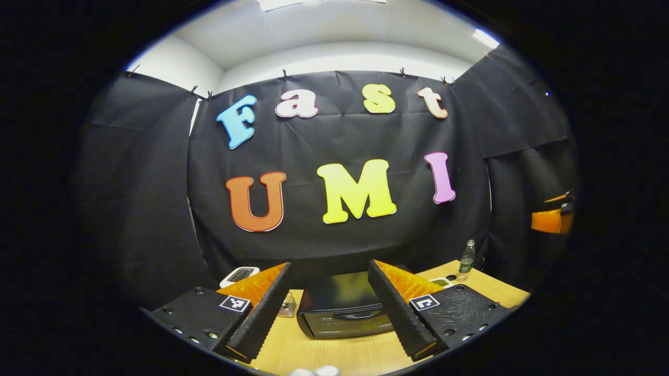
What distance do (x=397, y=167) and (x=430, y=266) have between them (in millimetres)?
616

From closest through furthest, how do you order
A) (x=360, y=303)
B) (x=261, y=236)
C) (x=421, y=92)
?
(x=360, y=303), (x=261, y=236), (x=421, y=92)

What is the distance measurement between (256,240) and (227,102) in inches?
35.82

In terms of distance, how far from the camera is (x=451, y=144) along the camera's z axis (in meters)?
0.724

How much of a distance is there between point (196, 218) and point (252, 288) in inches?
33.13

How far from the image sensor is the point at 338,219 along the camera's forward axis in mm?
683

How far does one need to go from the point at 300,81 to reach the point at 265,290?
1.051 m

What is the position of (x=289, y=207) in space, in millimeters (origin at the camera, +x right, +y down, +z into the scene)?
(-178, 72, 679)

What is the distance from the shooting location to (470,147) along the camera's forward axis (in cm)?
71.8

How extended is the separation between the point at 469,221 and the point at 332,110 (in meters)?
1.013

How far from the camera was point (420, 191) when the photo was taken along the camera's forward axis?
2.293 feet

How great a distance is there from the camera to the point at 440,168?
2.307 ft

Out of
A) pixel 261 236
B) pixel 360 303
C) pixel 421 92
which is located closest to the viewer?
pixel 360 303

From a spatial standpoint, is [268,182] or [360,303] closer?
[360,303]

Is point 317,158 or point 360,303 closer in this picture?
point 360,303

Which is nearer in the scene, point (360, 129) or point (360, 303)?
point (360, 303)

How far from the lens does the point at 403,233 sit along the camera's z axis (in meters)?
0.684

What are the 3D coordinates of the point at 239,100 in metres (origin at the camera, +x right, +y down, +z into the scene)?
(-0.547, -0.615, 0.720)

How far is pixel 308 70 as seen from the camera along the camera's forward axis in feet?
2.588

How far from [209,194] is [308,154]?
52.6 centimetres

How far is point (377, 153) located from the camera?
0.730 m

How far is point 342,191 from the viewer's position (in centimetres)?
69.6

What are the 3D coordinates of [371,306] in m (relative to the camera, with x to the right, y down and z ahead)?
(0.086, 0.286, 0.279)
